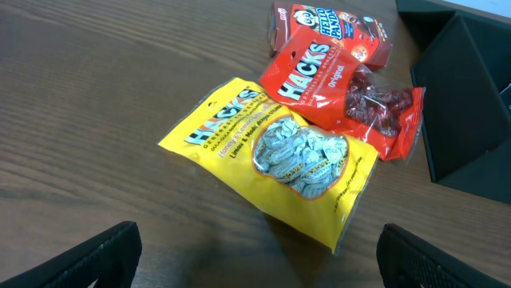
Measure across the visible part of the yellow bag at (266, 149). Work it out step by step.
Actual span ≈ 16.0 cm
Edges: (195, 108), (356, 201)
Span in pixels = sqrt((356 - 195)^2 + (201 - 108)^2) = 186 px
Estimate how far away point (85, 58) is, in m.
0.268
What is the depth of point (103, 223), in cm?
18.2
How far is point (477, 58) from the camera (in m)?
0.237
